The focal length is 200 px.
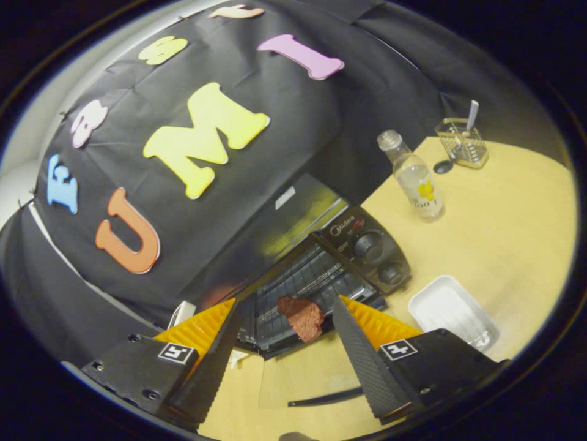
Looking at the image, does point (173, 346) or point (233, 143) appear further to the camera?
point (233, 143)

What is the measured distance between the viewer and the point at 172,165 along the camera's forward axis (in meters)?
0.508

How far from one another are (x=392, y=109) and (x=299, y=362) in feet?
2.754

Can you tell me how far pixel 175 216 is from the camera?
0.561 metres

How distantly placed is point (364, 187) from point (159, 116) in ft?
2.425

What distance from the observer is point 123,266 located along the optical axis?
0.583 m

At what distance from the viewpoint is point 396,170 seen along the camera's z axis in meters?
0.288

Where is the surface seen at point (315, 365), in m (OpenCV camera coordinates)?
(0.044, 0.280, 0.246)

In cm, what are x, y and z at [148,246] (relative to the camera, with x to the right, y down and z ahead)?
(-53.7, 10.6, 57.7)

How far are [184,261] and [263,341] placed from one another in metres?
0.466

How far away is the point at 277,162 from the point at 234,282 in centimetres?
41.2

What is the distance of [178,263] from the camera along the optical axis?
612mm

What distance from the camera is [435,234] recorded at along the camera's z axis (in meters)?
0.276

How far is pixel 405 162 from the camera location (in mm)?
260

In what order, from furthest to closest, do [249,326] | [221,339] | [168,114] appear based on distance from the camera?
[168,114] > [249,326] > [221,339]

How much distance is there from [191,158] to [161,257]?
421 millimetres

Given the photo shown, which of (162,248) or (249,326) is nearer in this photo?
(249,326)

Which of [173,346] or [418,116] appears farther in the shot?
[418,116]

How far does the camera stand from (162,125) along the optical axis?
0.462 m

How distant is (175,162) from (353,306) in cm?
62.6

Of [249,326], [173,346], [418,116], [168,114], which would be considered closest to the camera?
[173,346]

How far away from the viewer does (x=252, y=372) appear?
0.312 meters

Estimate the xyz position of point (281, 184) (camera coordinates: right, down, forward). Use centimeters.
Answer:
(-3.4, -12.1, 56.7)
